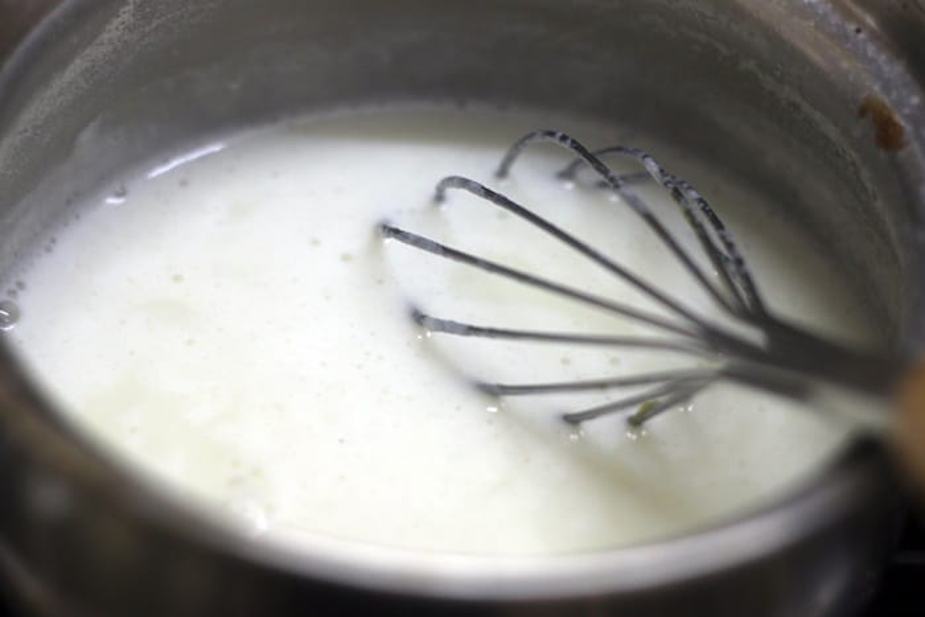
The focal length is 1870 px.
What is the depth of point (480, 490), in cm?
42.8
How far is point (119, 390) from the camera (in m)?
0.45
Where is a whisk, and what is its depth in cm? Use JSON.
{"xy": [685, 329], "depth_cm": 41.3}
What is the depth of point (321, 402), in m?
0.45
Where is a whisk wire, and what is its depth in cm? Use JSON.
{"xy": [625, 196], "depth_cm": 42.9}
